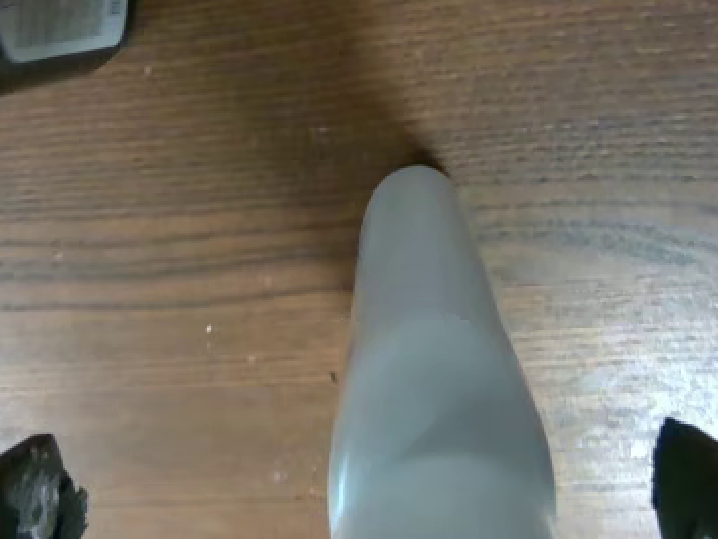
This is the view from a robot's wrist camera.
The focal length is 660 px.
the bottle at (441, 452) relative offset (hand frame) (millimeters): right by 15, then up by 6, then back by 3
